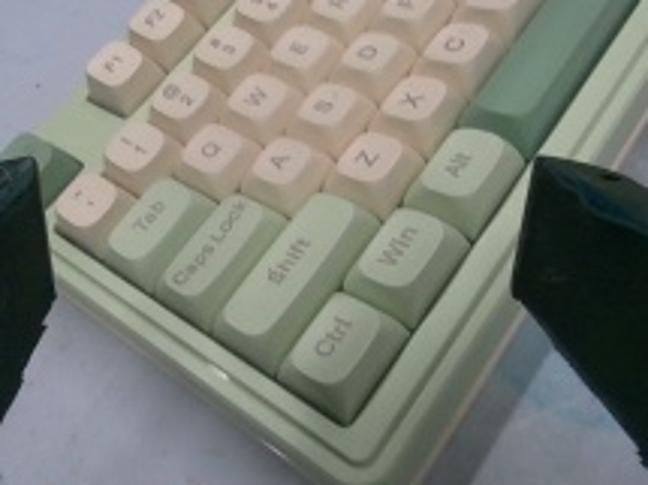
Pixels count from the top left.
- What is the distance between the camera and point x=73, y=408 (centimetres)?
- around 16.9 cm
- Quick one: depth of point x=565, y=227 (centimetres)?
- around 9.8 cm
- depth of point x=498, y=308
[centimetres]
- around 13.7 cm
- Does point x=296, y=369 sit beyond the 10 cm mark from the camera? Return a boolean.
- true
